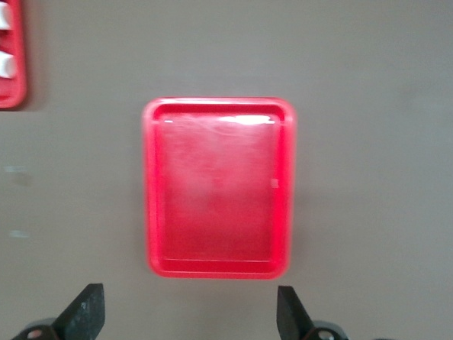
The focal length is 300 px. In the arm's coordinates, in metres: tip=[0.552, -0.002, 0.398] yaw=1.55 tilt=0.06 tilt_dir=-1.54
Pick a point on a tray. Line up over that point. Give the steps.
Tray: at (220, 153)
Going straight down, the gripper lands at: (217, 190)
Error right in the picture ~ 0.007 m
Error up in the picture ~ 0.071 m
Picture right, in the arm's axes = (cos(yaw), sin(yaw)) = (cos(1.55), sin(1.55)) = (0.021, 1.000)
Picture up, in the arm's axes = (-sin(yaw), cos(yaw)) = (-1.000, 0.021)
Move = error right * picture right + error up * picture up = 0.007 * (0.021, 1.000) + 0.071 * (-1.000, 0.021) = (-0.071, 0.008) m
Goal = tip + move = (0.552, -0.002) + (-0.071, 0.008) = (0.481, 0.006) m
Distance to move = sqrt((-0.071)**2 + 0.008**2) = 0.071 m
Already lined up (within 0.02 m)? 0.071 >= 0.02, so no
